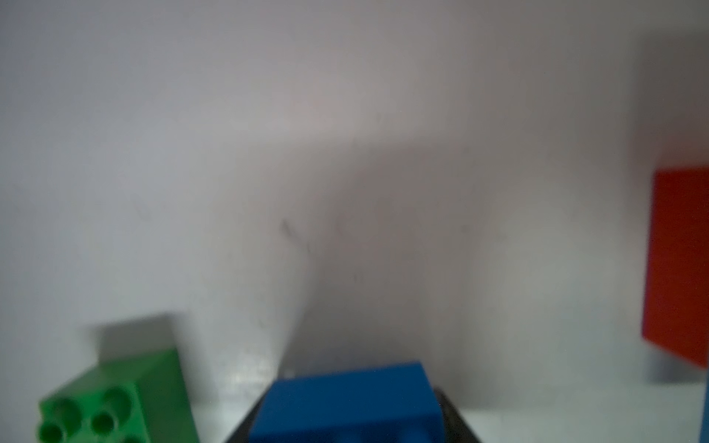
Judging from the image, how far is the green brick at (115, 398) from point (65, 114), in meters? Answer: 0.094 meters
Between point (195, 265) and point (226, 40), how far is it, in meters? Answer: 0.078 meters
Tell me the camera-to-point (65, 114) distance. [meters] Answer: 0.090 meters
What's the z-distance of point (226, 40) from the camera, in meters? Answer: 0.090 meters
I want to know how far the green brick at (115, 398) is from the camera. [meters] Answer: 0.079 meters
